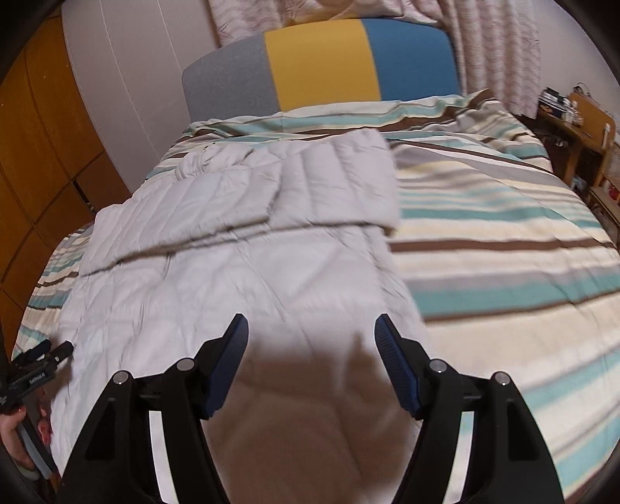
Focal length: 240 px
Operator: I want to know how far the spot at pixel (244, 447) is from the camera. Round it.
Robot: 11 centimetres
Operator: How far away from the viewer does the spot at pixel (286, 131) sit? Round it.
Robot: 74 centimetres
Operator: The spot at pixel (402, 332) — depth? Round it.
Robot: 15 centimetres
Operator: What is the depth value of the spot at pixel (161, 361)? Round it.
Robot: 16 centimetres
Operator: The spot at pixel (218, 139) or the spot at pixel (335, 287), which one's closer?
Robot: The spot at pixel (335, 287)
Operator: camera to the spot at pixel (310, 311) distance pls
Round it.
Robot: 17 centimetres
